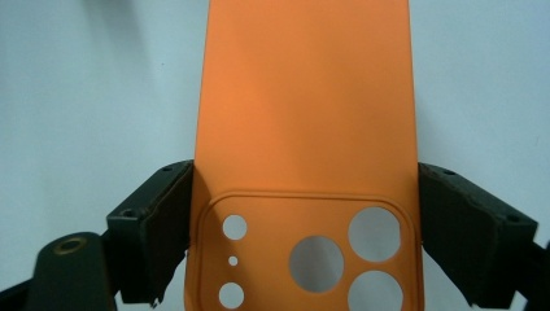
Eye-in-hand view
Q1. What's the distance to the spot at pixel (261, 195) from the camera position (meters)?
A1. 0.081 meters

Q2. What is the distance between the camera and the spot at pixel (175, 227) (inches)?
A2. 2.9 inches

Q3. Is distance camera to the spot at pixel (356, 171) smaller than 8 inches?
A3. yes

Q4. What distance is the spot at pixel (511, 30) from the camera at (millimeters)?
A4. 210 millimeters

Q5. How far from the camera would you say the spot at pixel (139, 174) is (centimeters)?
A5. 17.4 centimeters

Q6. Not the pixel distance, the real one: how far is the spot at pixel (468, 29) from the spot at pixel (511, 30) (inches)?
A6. 1.2 inches

